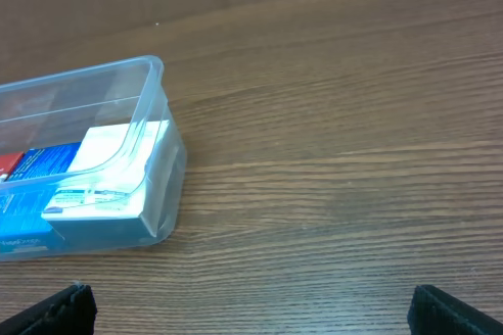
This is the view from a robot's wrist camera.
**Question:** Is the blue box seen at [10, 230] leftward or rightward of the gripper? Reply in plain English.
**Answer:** Hmm, left.

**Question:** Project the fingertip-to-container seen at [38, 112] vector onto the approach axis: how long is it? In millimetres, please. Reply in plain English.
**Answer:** Approx. 234 millimeters.

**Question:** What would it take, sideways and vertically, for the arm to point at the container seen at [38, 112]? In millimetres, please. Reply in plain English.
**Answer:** Just 198 millimeters to the left and 3 millimeters up.

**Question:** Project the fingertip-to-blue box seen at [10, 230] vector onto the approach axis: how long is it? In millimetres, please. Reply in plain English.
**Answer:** Something like 143 millimeters.

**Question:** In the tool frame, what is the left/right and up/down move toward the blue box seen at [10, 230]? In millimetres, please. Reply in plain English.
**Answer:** To line the gripper up with the blue box seen at [10, 230] in its own frame, it should move 185 millimeters to the left and 68 millimeters down.

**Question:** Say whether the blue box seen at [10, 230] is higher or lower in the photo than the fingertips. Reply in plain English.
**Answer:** In the photo, the blue box seen at [10, 230] appears higher than the fingertips.

